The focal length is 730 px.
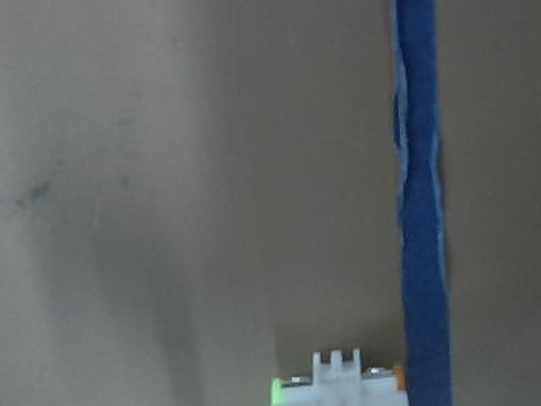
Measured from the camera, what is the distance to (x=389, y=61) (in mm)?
155

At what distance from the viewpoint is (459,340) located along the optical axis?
0.173 m

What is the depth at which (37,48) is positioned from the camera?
16.0 cm

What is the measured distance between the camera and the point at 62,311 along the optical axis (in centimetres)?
17.9

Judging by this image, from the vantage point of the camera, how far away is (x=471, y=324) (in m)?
0.172

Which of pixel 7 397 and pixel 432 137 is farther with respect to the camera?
pixel 7 397

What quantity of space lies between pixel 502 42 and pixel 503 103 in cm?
1.3

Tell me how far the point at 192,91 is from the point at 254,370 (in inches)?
2.72

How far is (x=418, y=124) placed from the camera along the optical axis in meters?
0.159

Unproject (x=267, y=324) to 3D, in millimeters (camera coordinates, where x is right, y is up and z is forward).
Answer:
(-1, -29, 176)

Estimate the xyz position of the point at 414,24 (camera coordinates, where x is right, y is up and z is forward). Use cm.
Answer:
(3.0, 3.7, 15.2)

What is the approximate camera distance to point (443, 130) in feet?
0.520

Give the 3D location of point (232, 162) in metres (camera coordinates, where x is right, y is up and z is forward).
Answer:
(-0.008, 0.009, 0.164)

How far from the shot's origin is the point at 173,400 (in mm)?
184

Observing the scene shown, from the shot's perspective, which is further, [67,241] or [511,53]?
[67,241]

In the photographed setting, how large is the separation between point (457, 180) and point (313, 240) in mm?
35

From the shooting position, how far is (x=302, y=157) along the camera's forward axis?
0.163 meters

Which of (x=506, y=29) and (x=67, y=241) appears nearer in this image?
(x=506, y=29)

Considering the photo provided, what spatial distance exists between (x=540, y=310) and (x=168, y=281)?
0.290 feet

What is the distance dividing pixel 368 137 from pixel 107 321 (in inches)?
3.01

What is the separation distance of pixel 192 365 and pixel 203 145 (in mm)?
56
